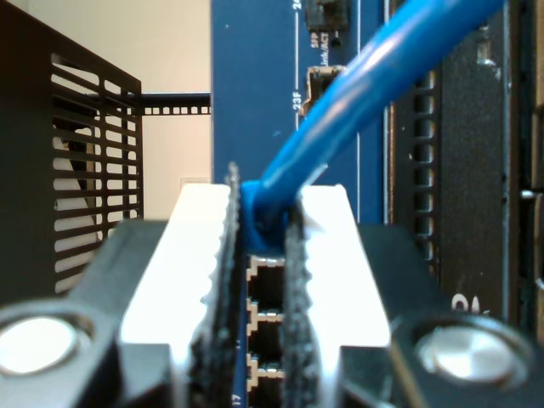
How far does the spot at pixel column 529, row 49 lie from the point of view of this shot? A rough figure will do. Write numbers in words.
twelve centimetres
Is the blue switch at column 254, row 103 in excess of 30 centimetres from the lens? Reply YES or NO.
NO
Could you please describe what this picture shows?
A gripper with black and white fingers is holding a blue cable in front of a blue panel with a column of network ports, with black slotted equipment on either side.
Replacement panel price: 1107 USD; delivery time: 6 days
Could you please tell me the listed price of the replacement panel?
The replacement panel is listed at 1107 USD.
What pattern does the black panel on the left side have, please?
Rows of rectangular slots
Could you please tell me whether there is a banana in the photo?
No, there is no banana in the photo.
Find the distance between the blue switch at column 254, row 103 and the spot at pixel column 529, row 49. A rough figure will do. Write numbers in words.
seven centimetres
